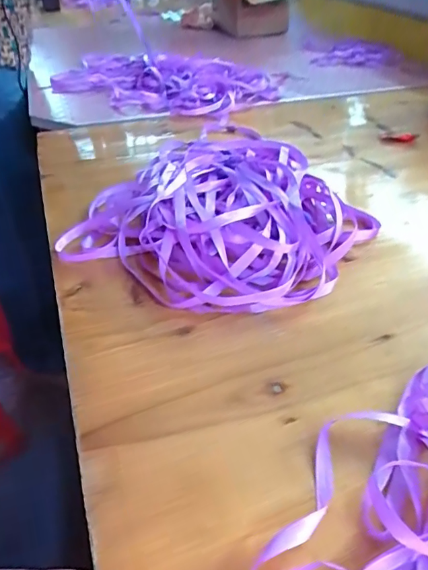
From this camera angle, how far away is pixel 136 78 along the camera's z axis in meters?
0.841

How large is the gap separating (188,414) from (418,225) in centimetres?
32.5

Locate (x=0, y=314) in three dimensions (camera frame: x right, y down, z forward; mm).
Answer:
(-550, 77, 1150)

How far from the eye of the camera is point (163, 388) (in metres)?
0.304

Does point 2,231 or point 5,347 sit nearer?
point 2,231

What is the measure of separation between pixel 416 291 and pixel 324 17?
1.144 m

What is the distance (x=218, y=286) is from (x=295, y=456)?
14.7 cm

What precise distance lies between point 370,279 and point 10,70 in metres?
0.745

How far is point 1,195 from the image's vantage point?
86.5cm

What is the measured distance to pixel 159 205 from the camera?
16.73 inches

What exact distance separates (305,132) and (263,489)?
54.0 centimetres

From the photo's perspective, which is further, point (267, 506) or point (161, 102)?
point (161, 102)

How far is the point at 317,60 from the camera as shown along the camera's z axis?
100.4 cm

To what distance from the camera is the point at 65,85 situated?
857 millimetres

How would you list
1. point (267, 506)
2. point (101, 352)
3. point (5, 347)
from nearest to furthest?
1. point (267, 506)
2. point (101, 352)
3. point (5, 347)

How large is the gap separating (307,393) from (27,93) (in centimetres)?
82.6

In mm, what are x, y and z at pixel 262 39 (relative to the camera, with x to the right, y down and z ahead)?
(140, -704, 1281)

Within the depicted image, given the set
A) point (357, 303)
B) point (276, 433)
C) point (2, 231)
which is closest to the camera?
point (276, 433)

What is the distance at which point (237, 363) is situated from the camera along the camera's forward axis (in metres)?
0.321

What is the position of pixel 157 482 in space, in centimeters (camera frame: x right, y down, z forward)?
(-3.2, 11.2, 25.2)

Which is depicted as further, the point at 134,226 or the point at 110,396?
the point at 134,226

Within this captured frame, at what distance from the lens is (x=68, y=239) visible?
1.428ft

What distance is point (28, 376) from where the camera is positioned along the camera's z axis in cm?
124.0
